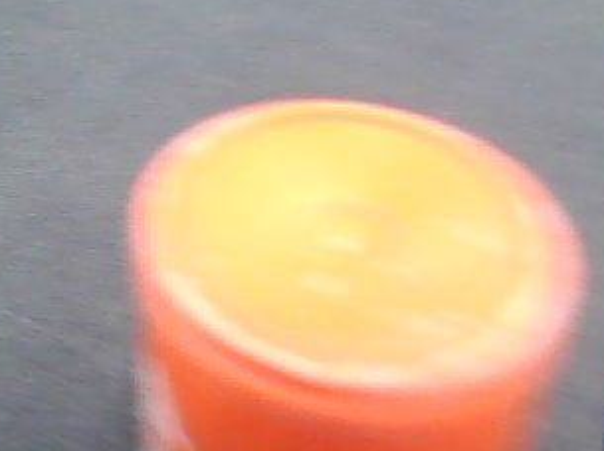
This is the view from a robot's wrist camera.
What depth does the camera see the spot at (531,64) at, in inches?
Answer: 10.0 in
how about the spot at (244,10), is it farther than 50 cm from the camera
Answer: no
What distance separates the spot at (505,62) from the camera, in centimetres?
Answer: 25.3 cm
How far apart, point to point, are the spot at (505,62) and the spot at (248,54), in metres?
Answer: 0.067 m
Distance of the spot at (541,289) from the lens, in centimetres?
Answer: 12.0 cm
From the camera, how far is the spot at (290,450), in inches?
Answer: 4.3 in
